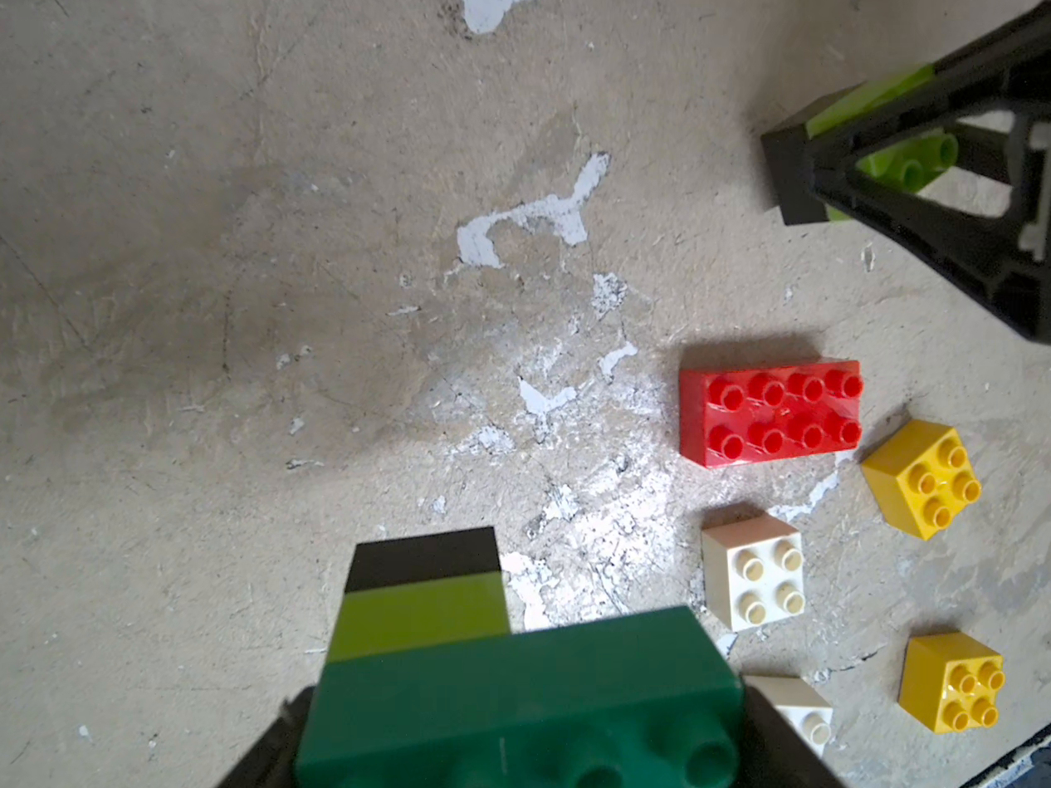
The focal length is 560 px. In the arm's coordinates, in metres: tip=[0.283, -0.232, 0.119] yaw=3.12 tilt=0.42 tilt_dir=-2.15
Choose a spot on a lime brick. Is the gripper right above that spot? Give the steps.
Lime brick: at (419, 627)
Spot straight below the gripper: (536, 719)
Error right in the picture ≈ -0.019 m
Error up in the picture ≈ 0.014 m
Picture right, in the arm's axes = (cos(yaw), sin(yaw)) = (cos(3.12), sin(3.12)) = (-1.000, 0.022)
Picture up, in the arm's axes = (-sin(yaw), cos(yaw)) = (-0.022, -1.000)
Move = error right · picture right + error up · picture up = -0.019 · (-1.000, 0.022) + 0.014 · (-0.022, -1.000) = (0.019, -0.014) m
Target = tip + move = (0.283, -0.232) + (0.019, -0.014) = (0.302, -0.246) m
Distance to move = √(0.019² + (-0.014)²) = 0.024 m
Lined up (within 0.02 m)? 0.024 ≥ 0.02, so no
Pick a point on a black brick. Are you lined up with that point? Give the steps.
Black brick: at (423, 560)
Spot straight below the gripper: (536, 719)
Error right in the picture ≈ -0.017 m
Error up in the picture ≈ 0.017 m
Picture right, in the arm's axes = (cos(yaw), sin(yaw)) = (cos(3.12), sin(3.12)) = (-1.000, 0.022)
Picture up, in the arm's axes = (-sin(yaw), cos(yaw)) = (-0.022, -1.000)
Move = error right · picture right + error up · picture up = -0.017 · (-1.000, 0.022) + 0.017 · (-0.022, -1.000) = (0.017, -0.017) m
Target = tip + move = (0.283, -0.232) + (0.017, -0.017) = (0.300, -0.249) m
Distance to move = √(0.017² + (-0.017)²) = 0.024 m
Lined up (within 0.02 m)? 0.024 ≥ 0.02, so no
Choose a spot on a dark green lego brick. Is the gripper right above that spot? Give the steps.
Dark green lego brick: at (515, 692)
Spot straight below the gripper: (536, 719)
Error right in the picture ≈ -0.006 m
Error up in the picture ≈ 0.013 m
Picture right, in the arm's axes = (cos(yaw), sin(yaw)) = (cos(3.12), sin(3.12)) = (-1.000, 0.022)
Picture up, in the arm's axes = (-sin(yaw), cos(yaw)) = (-0.022, -1.000)
Move = error right · picture right + error up · picture up = -0.006 · (-1.000, 0.022) + 0.013 · (-0.022, -1.000) = (0.006, -0.013) m
Target = tip + move = (0.283, -0.232) + (0.006, -0.013) = (0.289, -0.245) m
Distance to move = √(0.006² + (-0.013)²) = 0.014 m
Lined up (within 0.02 m)? 0.014 < 0.02, so yes
